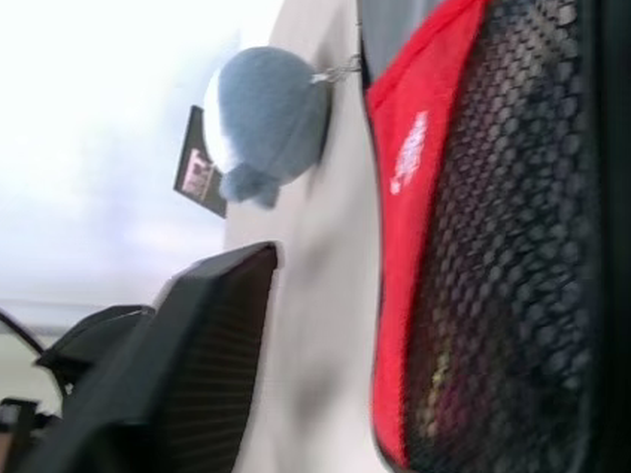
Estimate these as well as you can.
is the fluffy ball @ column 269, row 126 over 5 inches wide Nope
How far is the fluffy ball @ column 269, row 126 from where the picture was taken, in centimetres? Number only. 32.3
